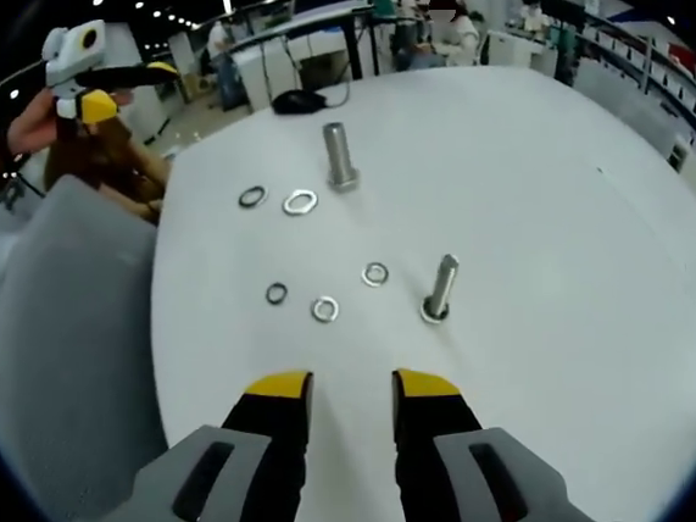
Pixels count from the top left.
The point at (x=195, y=277) sits 0.216 m from the camera.
Going straight from the small bolt at (x=438, y=289) to the small washers at (x=324, y=309) covers 0.081 m.
Looking through the camera, the small bolt at (x=438, y=289) is about 0.138 m away.
